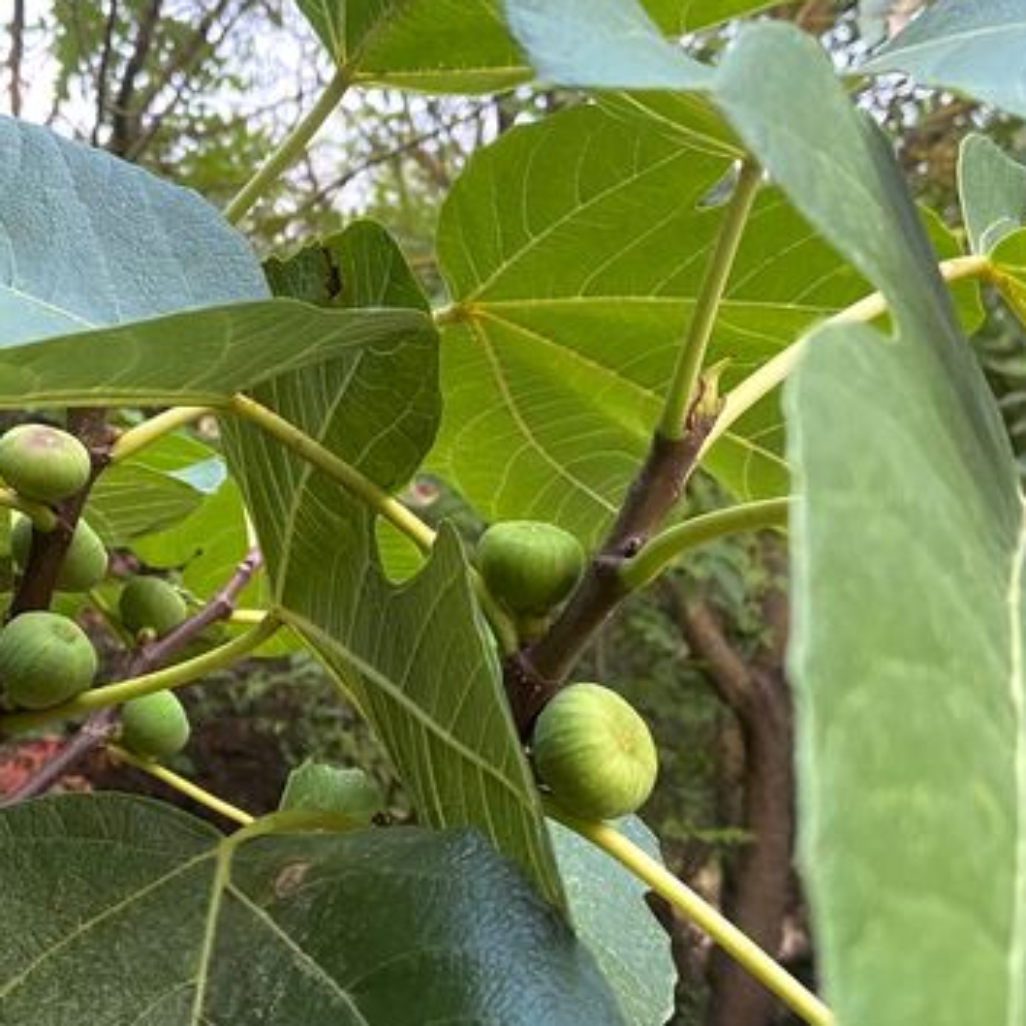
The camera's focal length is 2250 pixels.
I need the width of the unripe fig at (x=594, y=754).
29 mm
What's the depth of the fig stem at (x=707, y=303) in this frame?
484 mm
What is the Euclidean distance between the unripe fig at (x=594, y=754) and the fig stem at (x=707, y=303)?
101 mm
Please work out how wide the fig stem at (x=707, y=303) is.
5 mm
